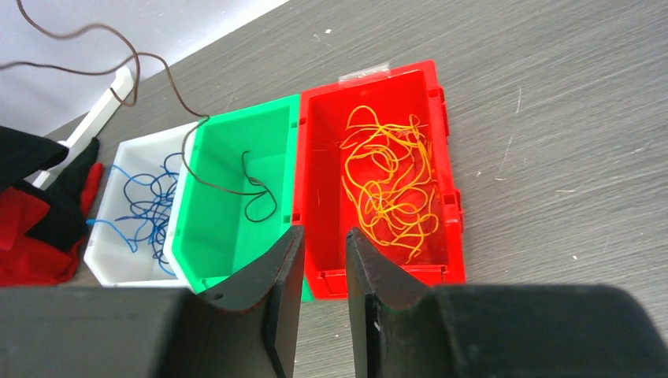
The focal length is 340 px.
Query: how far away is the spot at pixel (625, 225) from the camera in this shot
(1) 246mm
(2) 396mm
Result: (1) 246mm
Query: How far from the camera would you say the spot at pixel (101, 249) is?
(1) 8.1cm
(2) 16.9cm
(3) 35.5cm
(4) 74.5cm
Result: (3) 35.5cm
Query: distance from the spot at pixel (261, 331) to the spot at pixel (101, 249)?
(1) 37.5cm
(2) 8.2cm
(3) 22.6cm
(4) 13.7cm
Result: (1) 37.5cm
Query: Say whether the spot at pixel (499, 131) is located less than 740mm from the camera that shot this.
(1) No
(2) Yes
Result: (2) Yes
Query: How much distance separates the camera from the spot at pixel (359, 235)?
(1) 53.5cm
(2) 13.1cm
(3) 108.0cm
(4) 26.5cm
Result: (2) 13.1cm
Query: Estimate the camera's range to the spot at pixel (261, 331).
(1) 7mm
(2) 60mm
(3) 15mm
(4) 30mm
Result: (2) 60mm
